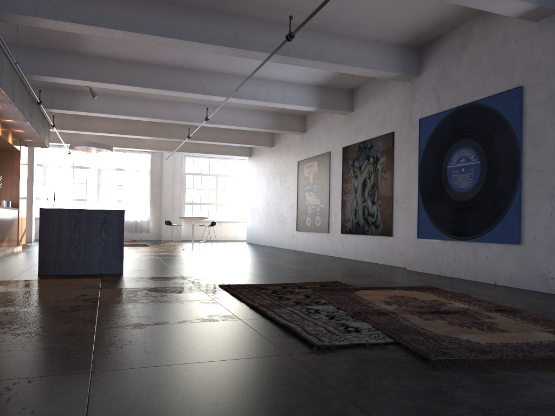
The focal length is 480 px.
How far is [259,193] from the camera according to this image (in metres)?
18.1

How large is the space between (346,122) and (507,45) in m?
5.24

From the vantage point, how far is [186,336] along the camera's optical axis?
11.0ft

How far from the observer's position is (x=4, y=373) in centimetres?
247

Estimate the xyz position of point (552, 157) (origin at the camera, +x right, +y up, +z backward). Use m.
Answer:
(3.15, 0.76, -5.94)

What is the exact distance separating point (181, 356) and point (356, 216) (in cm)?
845

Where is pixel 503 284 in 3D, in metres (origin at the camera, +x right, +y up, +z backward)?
(2.84, -0.91, -6.63)

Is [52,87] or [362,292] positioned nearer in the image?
[362,292]

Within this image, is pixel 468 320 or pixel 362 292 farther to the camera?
pixel 362 292

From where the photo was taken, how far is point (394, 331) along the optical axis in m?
3.43

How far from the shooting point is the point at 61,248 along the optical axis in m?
6.95

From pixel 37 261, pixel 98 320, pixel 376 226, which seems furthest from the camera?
pixel 376 226

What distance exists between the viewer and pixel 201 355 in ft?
9.43

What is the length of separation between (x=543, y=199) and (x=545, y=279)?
1.00 metres

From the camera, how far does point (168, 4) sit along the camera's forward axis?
6964mm

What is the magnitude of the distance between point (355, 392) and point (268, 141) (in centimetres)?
1484

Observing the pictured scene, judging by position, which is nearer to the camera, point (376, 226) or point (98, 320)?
point (98, 320)

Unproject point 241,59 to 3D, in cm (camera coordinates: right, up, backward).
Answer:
(-109, 308, -929)

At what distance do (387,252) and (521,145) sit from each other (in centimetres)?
398

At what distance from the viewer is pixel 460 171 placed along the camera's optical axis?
7.47 m

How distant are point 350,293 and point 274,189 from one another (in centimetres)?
1142

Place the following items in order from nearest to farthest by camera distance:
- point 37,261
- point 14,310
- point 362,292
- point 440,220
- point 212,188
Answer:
point 14,310, point 362,292, point 440,220, point 37,261, point 212,188

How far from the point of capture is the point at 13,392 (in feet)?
7.22
